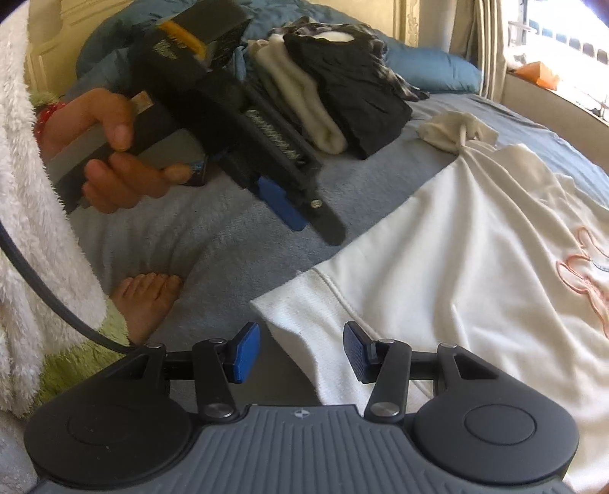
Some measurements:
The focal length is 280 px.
Between the spot at pixel column 200, row 41 and the spot at pixel column 179, row 149, the greater distance from the camera belongs to the spot at pixel column 179, row 149.
From the viewpoint, the spot at pixel column 520, row 247 is farther than the spot at pixel column 510, row 369 by approximately 3.6 in.
In the depth comparison of the spot at pixel column 294, row 245 and the spot at pixel column 200, row 319, the closer one is the spot at pixel column 200, row 319.
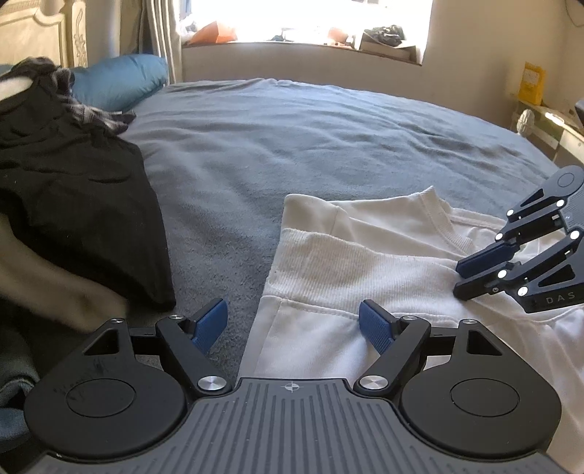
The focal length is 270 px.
Between the spot at pixel column 174, row 32 and the spot at pixel column 387, row 99, the greater distance from the camera belongs to the spot at pixel column 174, row 32.
In the depth comparison of the spot at pixel column 426, row 69 and the spot at pixel column 267, row 88, the closer one is the spot at pixel column 267, row 88.
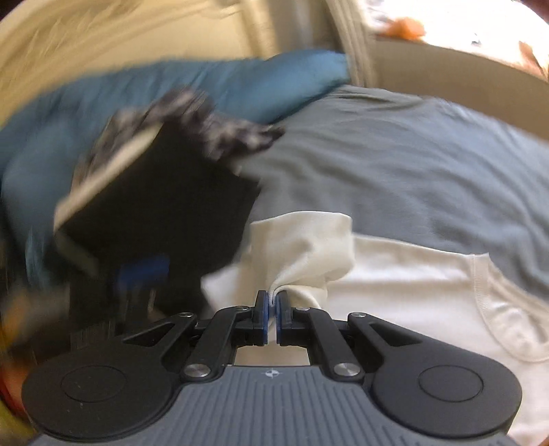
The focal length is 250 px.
Between the spot at pixel column 407, row 207 and the spot at pixel column 143, row 85, the greater distance from the camera belongs to the spot at pixel column 143, row 85.
In the depth comparison of the spot at pixel column 219, row 366 and the spot at pixel column 159, row 110, the closer one is the spot at pixel column 219, row 366.
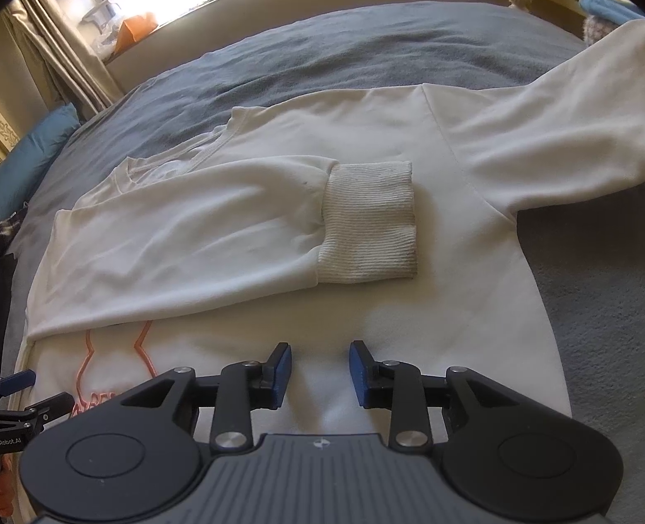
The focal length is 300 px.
Between the spot at pixel column 181, row 38 and the spot at pixel column 222, row 296, the greater distance from the camera belongs to the spot at pixel column 181, row 38.
In the depth comparison of the spot at pixel column 515, row 59 and the spot at pixel column 272, row 302, the closer one is the spot at pixel column 272, row 302.
